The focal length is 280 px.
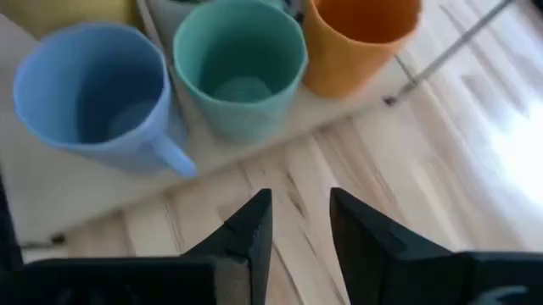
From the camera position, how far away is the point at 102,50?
0.19 meters

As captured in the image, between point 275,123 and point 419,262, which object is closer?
point 419,262

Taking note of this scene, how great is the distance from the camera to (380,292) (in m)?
0.06

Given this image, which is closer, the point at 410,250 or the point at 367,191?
the point at 410,250

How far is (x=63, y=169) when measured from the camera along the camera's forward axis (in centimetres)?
24.4

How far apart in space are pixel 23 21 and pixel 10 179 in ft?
0.46

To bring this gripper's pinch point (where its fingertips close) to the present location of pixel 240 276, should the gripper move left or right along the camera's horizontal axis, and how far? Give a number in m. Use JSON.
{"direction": "left", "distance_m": 0.017}

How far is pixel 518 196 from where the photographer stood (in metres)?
0.33

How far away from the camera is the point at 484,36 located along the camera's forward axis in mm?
391

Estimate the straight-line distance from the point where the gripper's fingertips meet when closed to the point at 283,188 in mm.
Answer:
195

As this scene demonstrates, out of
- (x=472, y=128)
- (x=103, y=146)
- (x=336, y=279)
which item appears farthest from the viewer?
(x=472, y=128)

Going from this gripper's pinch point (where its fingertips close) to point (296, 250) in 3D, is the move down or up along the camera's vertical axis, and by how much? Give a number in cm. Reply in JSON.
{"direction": "down", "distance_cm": 8.3}

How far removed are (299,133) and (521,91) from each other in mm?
326

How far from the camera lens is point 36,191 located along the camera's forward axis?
0.778ft

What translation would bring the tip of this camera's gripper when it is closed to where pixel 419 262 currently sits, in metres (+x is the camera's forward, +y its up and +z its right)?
(-0.057, -0.003, 0.017)

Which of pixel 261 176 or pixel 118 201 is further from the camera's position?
pixel 261 176

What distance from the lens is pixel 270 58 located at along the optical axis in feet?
0.77

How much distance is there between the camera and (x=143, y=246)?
0.899 ft

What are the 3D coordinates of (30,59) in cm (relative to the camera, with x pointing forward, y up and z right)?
(16.7, 5.7, -15.1)

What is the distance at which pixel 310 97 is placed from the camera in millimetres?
286

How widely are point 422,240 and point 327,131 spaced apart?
266mm

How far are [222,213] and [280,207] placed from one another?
6.1 cm

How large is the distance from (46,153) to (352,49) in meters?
0.28

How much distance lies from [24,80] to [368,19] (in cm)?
26.4

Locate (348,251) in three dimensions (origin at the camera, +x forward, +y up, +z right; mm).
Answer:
(84, -30, 22)

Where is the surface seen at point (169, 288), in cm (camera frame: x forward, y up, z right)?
(3.6, -1.8, -1.4)

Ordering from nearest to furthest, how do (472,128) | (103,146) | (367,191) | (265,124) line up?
(103,146)
(265,124)
(367,191)
(472,128)
